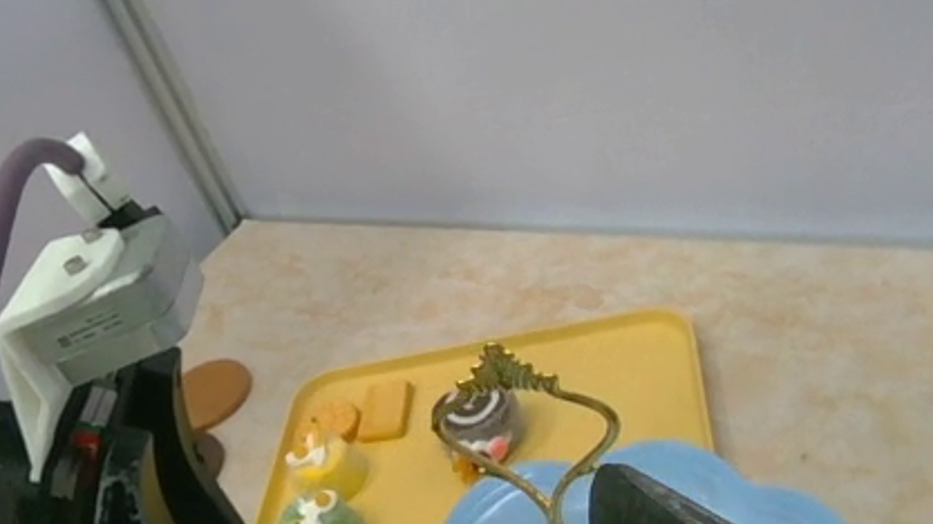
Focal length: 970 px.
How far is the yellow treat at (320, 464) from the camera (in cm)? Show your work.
True size ~ 5.8 cm
Edge pixels: (285, 458), (366, 472)
Size in pixels = sqrt((366 - 285)**2 + (472 - 458)**2) = 82 px
Depth = focal length * true size / size in pixels = 970 * 5.8 / 82 = 68.6 cm
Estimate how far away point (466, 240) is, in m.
0.890
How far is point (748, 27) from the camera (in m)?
0.662
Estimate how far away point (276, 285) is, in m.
0.960
